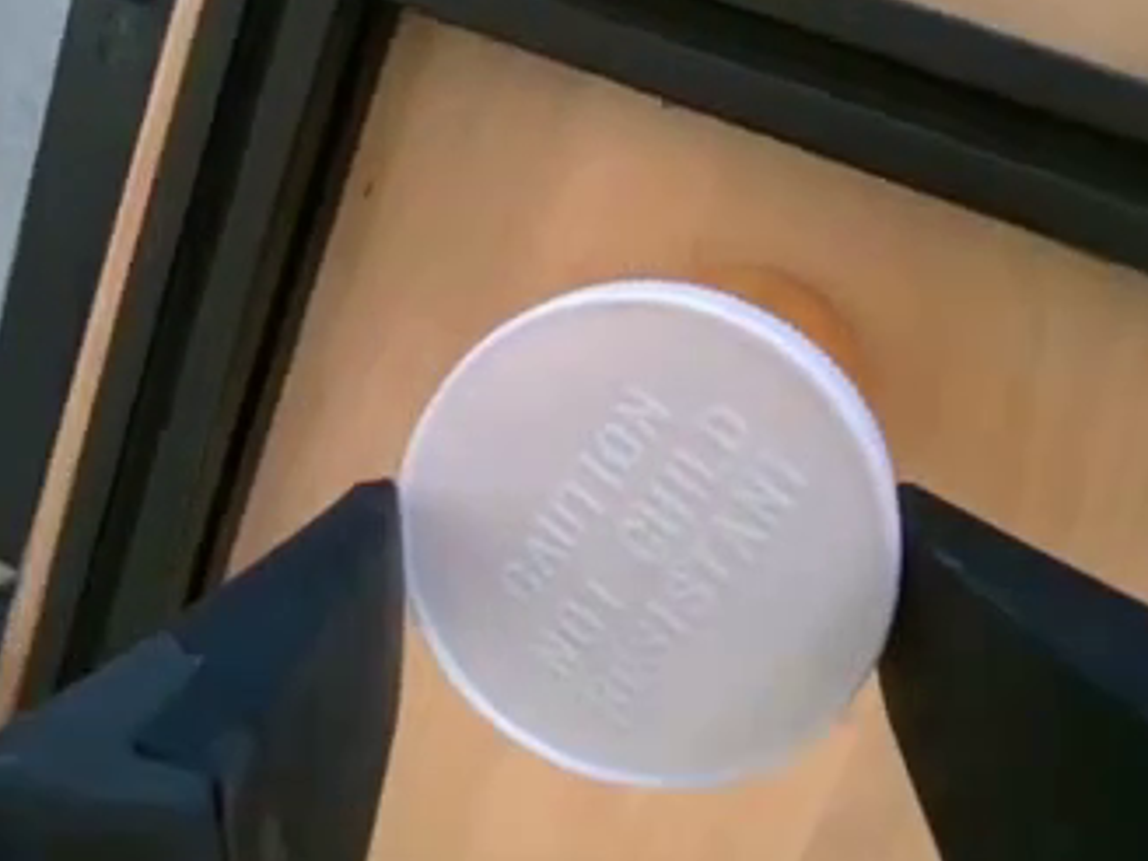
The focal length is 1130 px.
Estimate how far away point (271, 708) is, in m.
0.064
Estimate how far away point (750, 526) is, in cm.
9.3
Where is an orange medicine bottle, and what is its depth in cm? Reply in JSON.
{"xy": [649, 565], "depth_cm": 9.5}
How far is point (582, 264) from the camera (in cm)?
16.5
